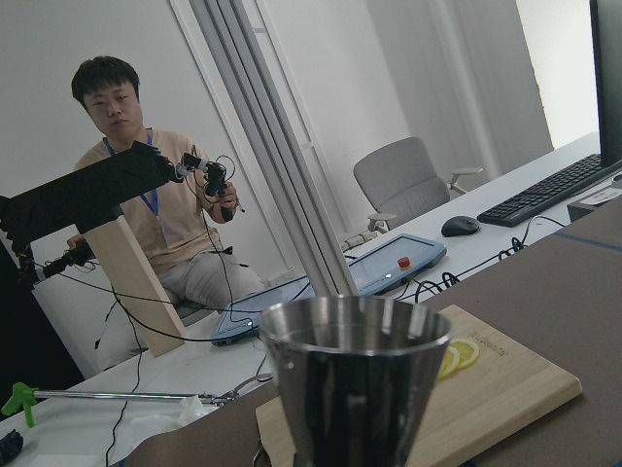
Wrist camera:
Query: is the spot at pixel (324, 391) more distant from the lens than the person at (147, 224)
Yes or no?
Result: No.
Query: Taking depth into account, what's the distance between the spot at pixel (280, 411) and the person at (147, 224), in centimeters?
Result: roughly 124.0 cm
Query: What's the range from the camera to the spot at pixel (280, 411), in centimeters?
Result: The spot at pixel (280, 411) sits about 60.4 cm away.
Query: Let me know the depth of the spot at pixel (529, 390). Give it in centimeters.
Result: Estimated at 46.7 cm.
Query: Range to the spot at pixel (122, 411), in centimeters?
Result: Depth: 104.8 cm.
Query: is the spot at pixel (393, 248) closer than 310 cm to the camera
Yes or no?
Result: Yes.
